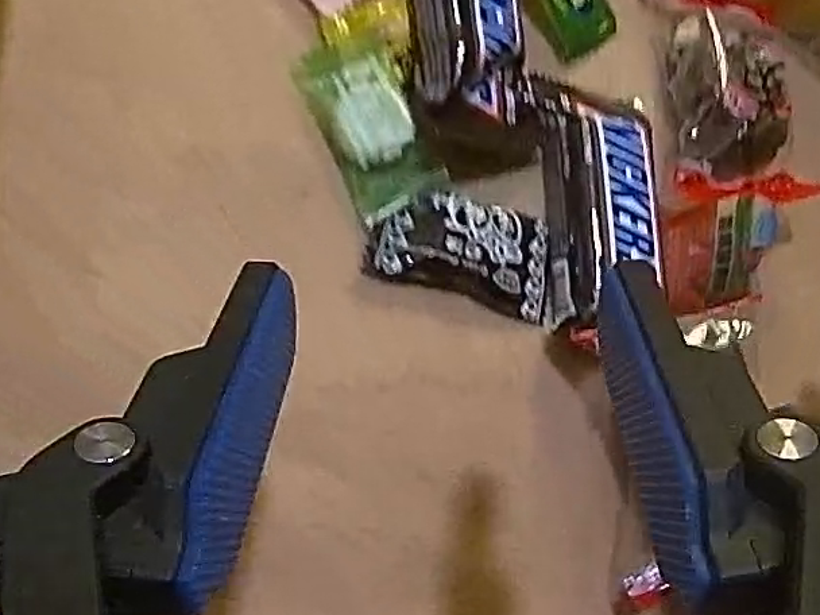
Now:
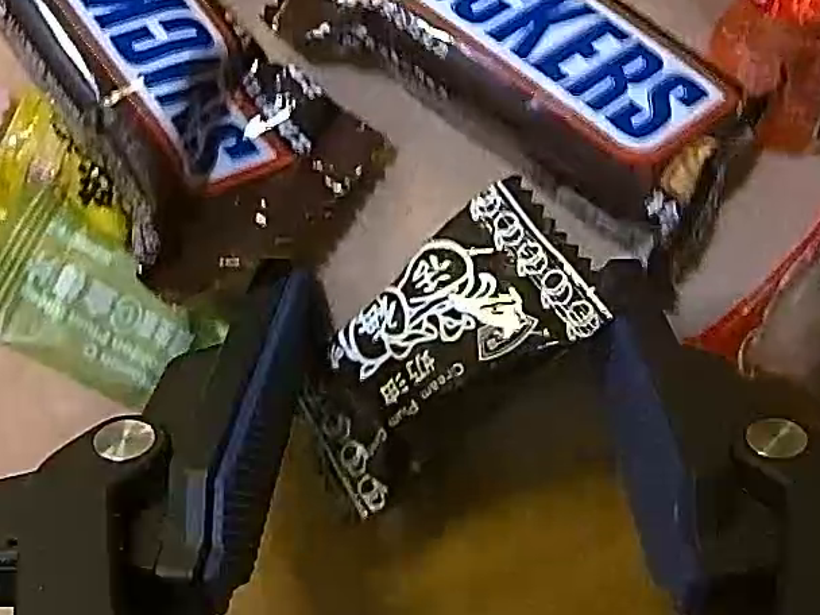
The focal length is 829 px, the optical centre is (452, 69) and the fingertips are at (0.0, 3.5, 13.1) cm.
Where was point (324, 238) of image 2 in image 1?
[485, 166]
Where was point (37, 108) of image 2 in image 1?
[404, 3]
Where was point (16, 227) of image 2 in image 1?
[349, 43]
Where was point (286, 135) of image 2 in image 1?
[507, 108]
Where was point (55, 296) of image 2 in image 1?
[348, 88]
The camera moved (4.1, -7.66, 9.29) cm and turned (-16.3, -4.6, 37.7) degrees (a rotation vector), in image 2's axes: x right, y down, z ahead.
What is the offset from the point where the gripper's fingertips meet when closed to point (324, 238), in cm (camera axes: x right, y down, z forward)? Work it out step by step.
Match in image 1: (485, 166)
Lens distortion: small
Corrected for the turn = (485, 166) rotated by (16.3, 4.6, -37.7) degrees = (526, -118)
Shift in y = -118 - 238 = -356 px
Pixels from centre = -118 - 69 = -187 px
Depth = (focal length * move down - pixels from centre * move ahead) / shift = (829 * (-7.66) - (-187) * 9.29) / (-356) = (-6350.14 - (-1737.23)) / (-356) = -4612.91 / (-356) = 13.0 cm
Right of the camera = (x - centre x) * depth / focal length = (324 - 452) * 13.0 / 829 = -2.0 cm
Down from the camera = (y - centre y) * depth / focal length = (238 - 69) * 13.0 / 829 = 2.7 cm
From the fingertips = (right, down, depth) - fingertips = (-2.0, 2.7, 13.0) - (0.0, 3.5, 13.1) = (-2.0, -0.8, -0.1) cm
Between the fingers? maybe
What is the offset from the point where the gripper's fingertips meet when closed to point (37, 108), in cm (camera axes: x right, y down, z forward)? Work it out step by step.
Match in image 1: (404, 3)
Lens distortion: too large to triangulate
Depth ≈ 12.4 cm
Right of the camera ≈ -6.8 cm
Down from the camera ≈ 0.6 cm
From the fingertips = (right, down, depth) - fingertips = (-6.8, 0.6, 12.4) - (0.0, 3.5, 13.1) = (-6.8, -2.9, -0.7) cm
Between the fingers? no
